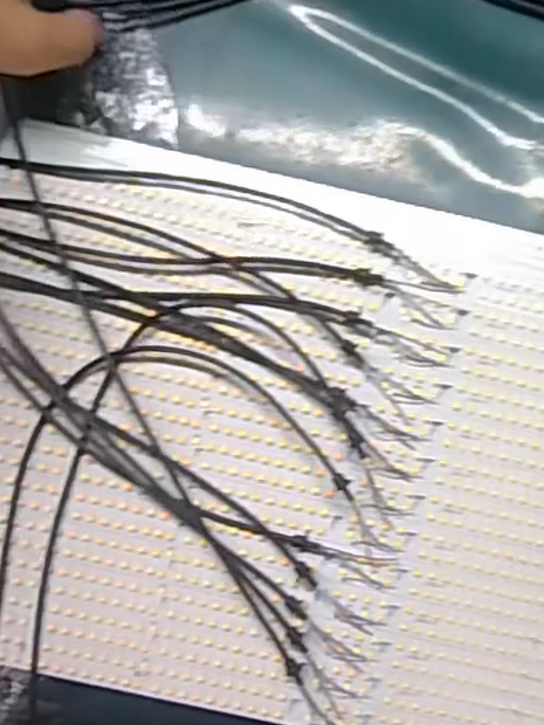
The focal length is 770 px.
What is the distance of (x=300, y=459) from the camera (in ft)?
1.189

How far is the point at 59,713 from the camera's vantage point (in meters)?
0.457

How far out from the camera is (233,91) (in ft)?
1.326

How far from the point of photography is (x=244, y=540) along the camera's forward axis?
36.0 centimetres

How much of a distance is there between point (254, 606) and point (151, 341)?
0.433 feet

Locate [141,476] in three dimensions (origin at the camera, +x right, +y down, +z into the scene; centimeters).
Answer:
(-5.9, 5.4, 36.3)

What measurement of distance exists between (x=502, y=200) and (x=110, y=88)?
198 mm

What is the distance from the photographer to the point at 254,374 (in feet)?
1.202

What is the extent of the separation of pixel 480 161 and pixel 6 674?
0.339 meters

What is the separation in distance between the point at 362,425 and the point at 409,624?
3.85 inches

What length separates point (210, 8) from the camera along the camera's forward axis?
1.328 ft

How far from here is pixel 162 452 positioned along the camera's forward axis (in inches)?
14.10

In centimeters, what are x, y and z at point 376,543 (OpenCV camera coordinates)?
(4.9, 8.6, 35.3)

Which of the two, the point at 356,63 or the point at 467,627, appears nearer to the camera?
the point at 467,627

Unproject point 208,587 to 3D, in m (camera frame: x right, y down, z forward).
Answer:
(-0.029, 0.108, 0.361)

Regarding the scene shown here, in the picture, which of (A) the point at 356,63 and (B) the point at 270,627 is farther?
(A) the point at 356,63

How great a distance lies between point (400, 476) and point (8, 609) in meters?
0.193

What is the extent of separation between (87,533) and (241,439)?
8.5 cm

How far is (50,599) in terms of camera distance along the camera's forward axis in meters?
0.364

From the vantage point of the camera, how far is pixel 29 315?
14.80 inches
